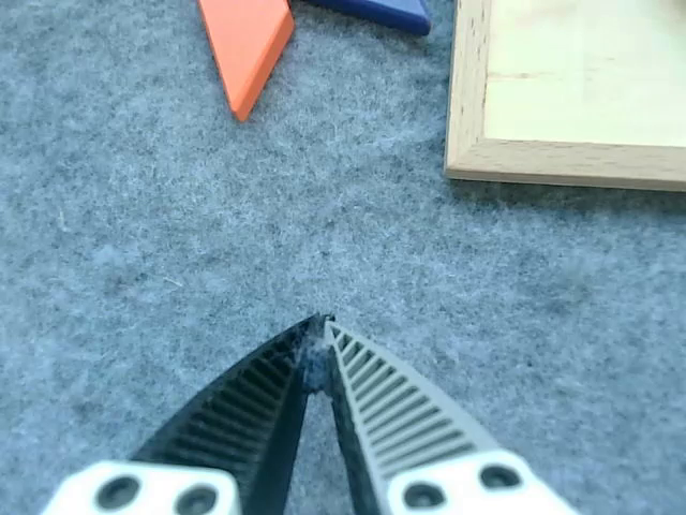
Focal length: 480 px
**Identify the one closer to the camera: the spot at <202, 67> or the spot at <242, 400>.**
The spot at <242, 400>

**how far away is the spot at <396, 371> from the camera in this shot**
Roughly 10.1 centimeters

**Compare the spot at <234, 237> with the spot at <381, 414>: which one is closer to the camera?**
The spot at <381, 414>

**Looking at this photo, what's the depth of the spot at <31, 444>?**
Roughly 13.8 centimeters

